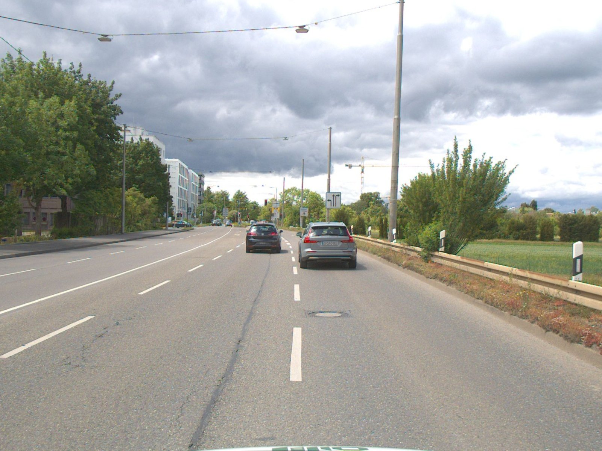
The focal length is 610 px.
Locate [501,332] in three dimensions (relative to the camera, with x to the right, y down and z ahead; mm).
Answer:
(2779, 1411, 8499)

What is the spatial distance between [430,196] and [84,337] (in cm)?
1442

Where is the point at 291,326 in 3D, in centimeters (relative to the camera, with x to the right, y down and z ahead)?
(-14, 143, 898)

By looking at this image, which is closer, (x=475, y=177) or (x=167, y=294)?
(x=167, y=294)

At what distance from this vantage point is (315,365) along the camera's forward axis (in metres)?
6.55

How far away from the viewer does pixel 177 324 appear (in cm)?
897

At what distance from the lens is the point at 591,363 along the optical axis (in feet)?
22.0

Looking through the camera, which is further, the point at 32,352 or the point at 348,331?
the point at 348,331

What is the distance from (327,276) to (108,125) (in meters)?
43.9

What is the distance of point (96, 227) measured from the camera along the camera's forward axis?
54382 mm

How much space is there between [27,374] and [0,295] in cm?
703

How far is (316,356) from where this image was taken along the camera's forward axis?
6.96m

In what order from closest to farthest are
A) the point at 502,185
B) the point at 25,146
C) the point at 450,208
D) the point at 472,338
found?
the point at 472,338 → the point at 502,185 → the point at 450,208 → the point at 25,146

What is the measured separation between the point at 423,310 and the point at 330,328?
8.04ft

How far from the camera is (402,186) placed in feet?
70.6

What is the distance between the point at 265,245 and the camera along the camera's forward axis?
29.1 m

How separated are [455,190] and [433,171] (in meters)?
0.98

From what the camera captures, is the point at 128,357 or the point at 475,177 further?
the point at 475,177

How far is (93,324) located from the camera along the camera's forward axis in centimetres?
882

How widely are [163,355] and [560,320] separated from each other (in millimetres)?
4988

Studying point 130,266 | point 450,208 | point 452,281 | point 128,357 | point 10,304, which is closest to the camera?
point 128,357

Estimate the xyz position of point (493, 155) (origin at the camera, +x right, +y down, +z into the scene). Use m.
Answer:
(5.54, -1.92, 17.57)

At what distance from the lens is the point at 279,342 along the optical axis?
7.80m
